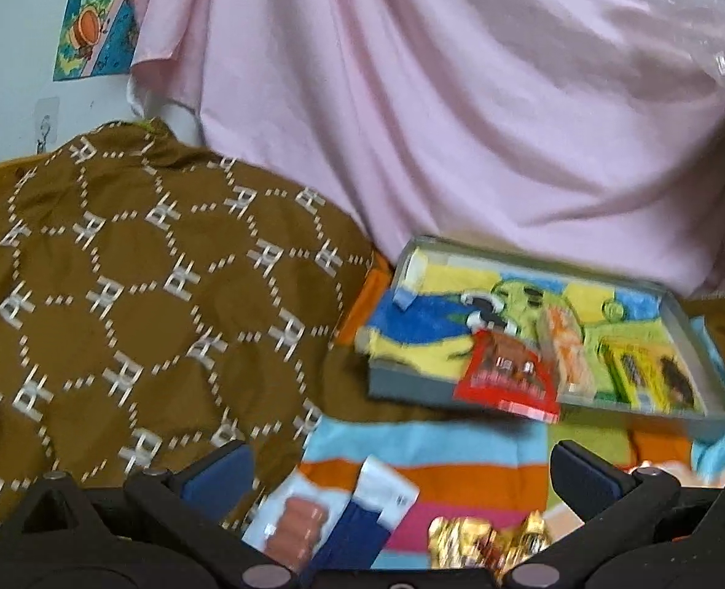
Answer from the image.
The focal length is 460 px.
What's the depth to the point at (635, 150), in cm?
That's 51.3 cm.
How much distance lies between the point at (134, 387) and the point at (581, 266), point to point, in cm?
About 51.3 cm, straight-line.
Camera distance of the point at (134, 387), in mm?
Estimated at 317 mm.
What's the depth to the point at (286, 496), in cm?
It's 29.0 cm away.
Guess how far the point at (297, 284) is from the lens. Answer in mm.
Looks like 399 mm.
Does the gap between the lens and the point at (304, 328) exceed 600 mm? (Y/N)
N
